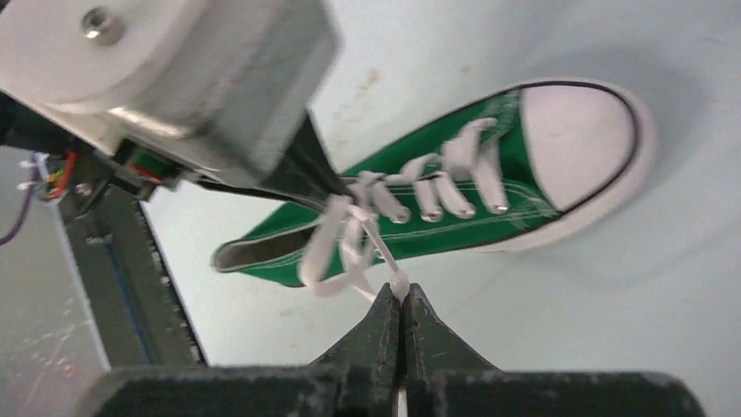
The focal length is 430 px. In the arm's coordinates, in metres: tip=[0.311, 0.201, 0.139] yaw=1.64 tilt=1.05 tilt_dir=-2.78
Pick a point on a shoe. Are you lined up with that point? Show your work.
Shoe: at (498, 180)
Spot straight below the gripper: (500, 285)
Gap right in the image ≈ 0.015 m
Gap up in the image ≈ 0.054 m
Image right, in the arm's axes = (cos(yaw), sin(yaw)) = (cos(1.64), sin(1.64)) = (-0.069, 0.998)
Image up, in the arm's axes = (-sin(yaw), cos(yaw)) = (-0.998, -0.069)
Move = gap right × image right + gap up × image up = 0.015 × (-0.069, 0.998) + 0.054 × (-0.998, -0.069) = (-0.055, 0.011) m
Target = tip + move = (0.311, 0.201) + (-0.055, 0.011) = (0.256, 0.212) m
Distance to move = √((-0.055)² + 0.011²) = 0.056 m
Lined up (within 0.02 m)? 0.056 ≥ 0.02, so no
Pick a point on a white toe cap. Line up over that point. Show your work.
White toe cap: at (577, 120)
Spot straight below the gripper: (500, 285)
Gap right in the image ≈ 0.054 m
Gap up in the image ≈ 0.081 m
Image right, in the arm's axes = (cos(yaw), sin(yaw)) = (cos(1.64), sin(1.64)) = (-0.069, 0.998)
Image up, in the arm's axes = (-sin(yaw), cos(yaw)) = (-0.998, -0.069)
Move = gap right × image right + gap up × image up = 0.054 × (-0.069, 0.998) + 0.081 × (-0.998, -0.069) = (-0.085, 0.048) m
Target = tip + move = (0.311, 0.201) + (-0.085, 0.048) = (0.226, 0.249) m
Distance to move = √((-0.085)² + 0.048²) = 0.098 m
Lined up already (within 0.02 m)? 0.098 ≥ 0.02, so no
